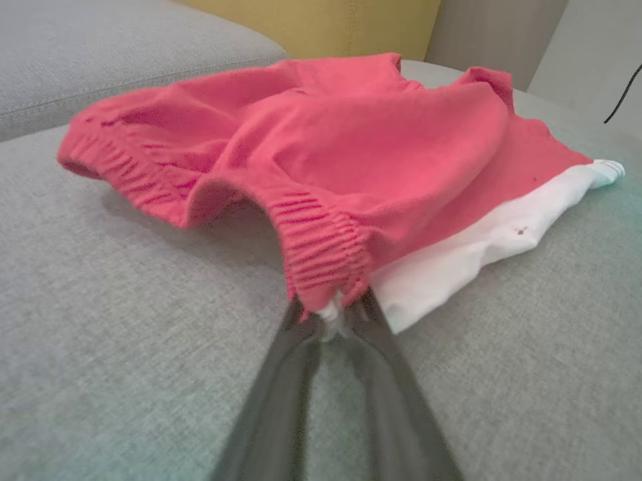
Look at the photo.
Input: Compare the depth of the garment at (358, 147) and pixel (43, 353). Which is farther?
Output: The garment at (358, 147)
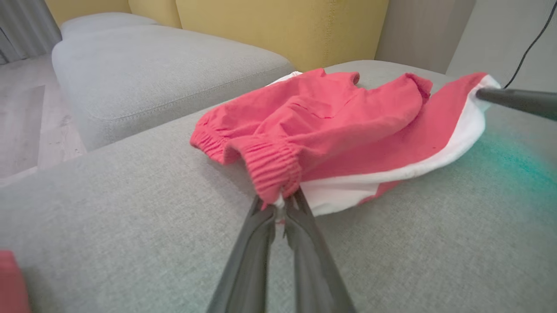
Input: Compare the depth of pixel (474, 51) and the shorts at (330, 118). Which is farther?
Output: Pixel (474, 51)
